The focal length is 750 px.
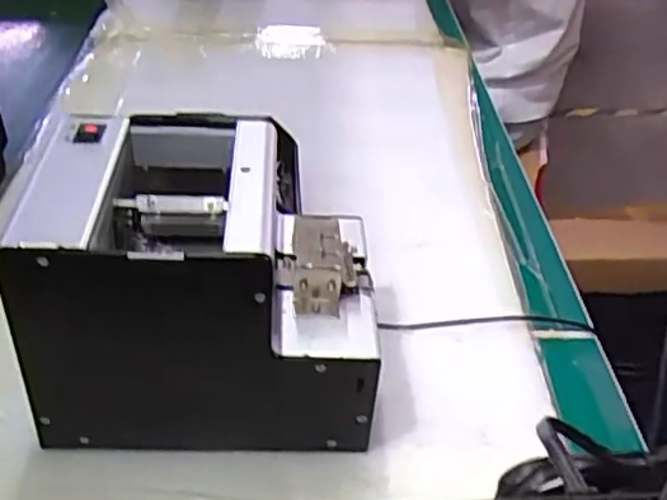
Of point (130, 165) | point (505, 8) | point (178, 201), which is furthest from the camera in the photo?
point (505, 8)

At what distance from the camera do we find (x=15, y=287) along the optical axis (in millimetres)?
337

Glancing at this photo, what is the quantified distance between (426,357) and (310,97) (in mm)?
395

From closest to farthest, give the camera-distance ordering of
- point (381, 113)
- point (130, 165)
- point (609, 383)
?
point (130, 165) < point (609, 383) < point (381, 113)

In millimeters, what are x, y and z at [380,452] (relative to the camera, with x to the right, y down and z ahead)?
(26, 113, 420)

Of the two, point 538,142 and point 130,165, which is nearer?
point 130,165

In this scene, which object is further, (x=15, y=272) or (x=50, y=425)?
(x=50, y=425)

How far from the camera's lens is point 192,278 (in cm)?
33.8

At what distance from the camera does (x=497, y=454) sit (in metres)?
0.43

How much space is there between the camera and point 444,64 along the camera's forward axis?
32.96 inches

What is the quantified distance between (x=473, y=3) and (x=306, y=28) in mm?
329

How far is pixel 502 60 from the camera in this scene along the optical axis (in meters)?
1.17

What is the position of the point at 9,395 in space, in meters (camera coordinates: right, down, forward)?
(-0.186, 0.084, 0.425)

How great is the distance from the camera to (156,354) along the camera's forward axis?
372 mm

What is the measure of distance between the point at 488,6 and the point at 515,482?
2.973 ft

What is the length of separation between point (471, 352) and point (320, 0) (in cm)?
62.6

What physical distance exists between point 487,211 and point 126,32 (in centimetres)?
48.5

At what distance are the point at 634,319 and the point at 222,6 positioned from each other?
2.193 feet

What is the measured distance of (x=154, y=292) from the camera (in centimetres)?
34.3

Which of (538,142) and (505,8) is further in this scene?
(538,142)

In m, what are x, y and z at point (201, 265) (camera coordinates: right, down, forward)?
(-0.059, 0.007, 0.333)

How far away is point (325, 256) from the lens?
0.40 metres

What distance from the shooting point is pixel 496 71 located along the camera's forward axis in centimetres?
118.7
